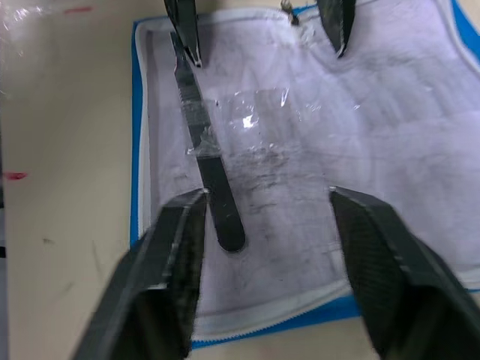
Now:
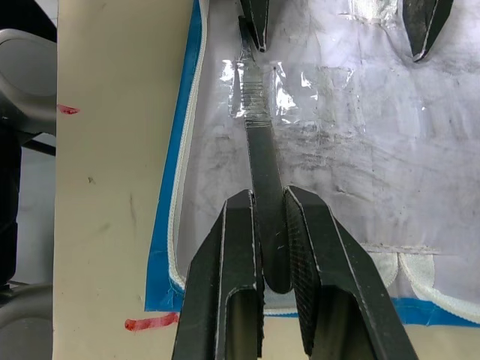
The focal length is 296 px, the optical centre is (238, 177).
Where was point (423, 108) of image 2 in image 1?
[356, 106]
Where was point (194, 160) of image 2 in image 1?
[157, 199]
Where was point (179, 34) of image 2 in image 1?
[126, 89]
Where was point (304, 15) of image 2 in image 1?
[235, 50]
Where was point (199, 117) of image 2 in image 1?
[156, 158]
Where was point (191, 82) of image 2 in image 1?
[143, 129]
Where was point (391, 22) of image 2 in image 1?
[313, 42]
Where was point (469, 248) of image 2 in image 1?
[431, 223]
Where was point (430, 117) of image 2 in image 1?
[365, 113]
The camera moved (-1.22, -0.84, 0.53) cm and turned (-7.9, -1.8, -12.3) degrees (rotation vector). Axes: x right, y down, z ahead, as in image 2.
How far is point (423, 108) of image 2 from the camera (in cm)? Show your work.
Match in image 1: (356, 106)
Lens distortion: small
With the camera's turn undone = (356, 106) rotated by (7.9, 1.8, 12.3) degrees = (389, 90)
Shift in x = 389 − 423 = -34 px
Pixels from centre = 389 − 238 = 151 px
Depth = (focal length × move right − pixels from centre × move ahead) / shift = (296 × (-1.22) − 151 × 0.53) / (-34) = (-361.12 − 80.03) / (-34) = -441.15 / (-34) = 13.0 cm
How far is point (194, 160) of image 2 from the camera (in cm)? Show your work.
Match in image 1: (157, 199)
Lens distortion: small
With the camera's turn undone = (157, 199) rotated by (7.9, 1.8, 12.3) degrees = (168, 142)
Shift in x = 168 − 194 = -26 px
Pixels from centre = 168 − 238 = -70 px
Depth = (focal length × move right − pixels from centre × move ahead) / shift = (296 × (-1.22) − (-70) × 0.53) / (-26) = (-361.12 − (-37.1)) / (-26) = -324.02 / (-26) = 12.5 cm
